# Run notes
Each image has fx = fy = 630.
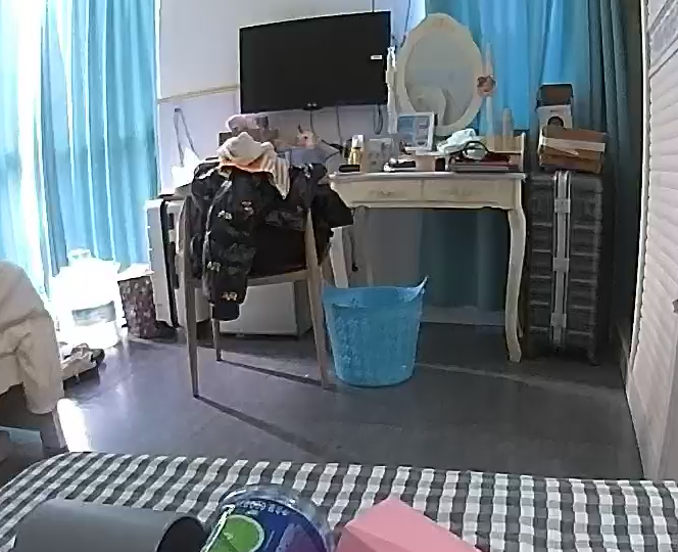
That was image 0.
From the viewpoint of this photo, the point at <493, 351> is 239 centimetres away.
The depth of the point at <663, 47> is 141 centimetres.
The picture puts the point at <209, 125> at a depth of 312 centimetres.
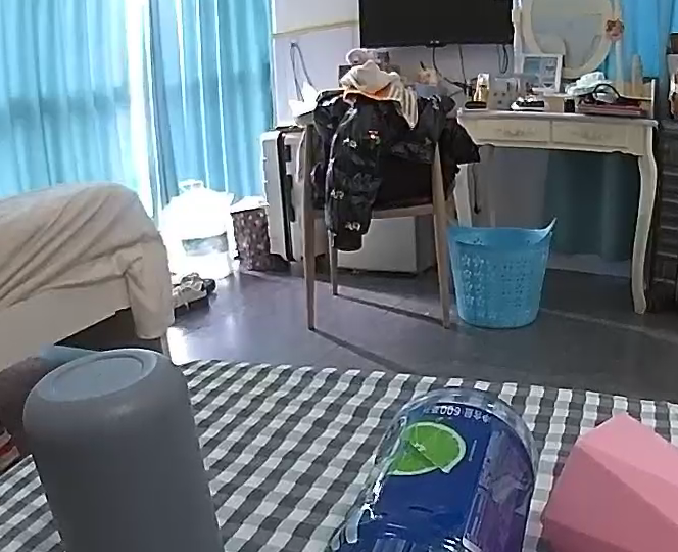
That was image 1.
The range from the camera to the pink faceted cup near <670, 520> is 19 centimetres.
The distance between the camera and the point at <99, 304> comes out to 160 centimetres.
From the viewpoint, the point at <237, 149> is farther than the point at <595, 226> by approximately 101 centimetres.
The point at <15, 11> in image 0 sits 329 centimetres from the camera.
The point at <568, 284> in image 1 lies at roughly 242 centimetres from the camera.
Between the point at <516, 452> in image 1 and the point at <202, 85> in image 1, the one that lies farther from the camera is the point at <202, 85> in image 1.
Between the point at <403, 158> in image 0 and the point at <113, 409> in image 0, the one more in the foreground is the point at <113, 409> in image 0.
